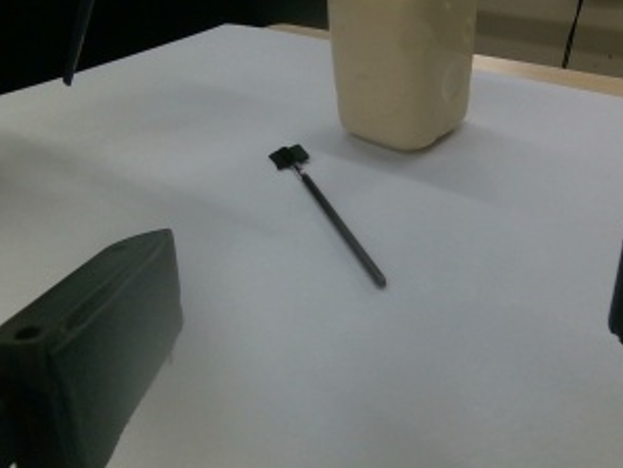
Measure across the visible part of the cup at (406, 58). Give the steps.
True size ≈ 9.9 cm
Opposite edges: (332, 58), (473, 58)
Apparent size = 473 - 332 = 141 px
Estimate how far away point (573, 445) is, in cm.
16.1
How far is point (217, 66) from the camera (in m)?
0.530
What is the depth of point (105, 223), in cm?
29.1
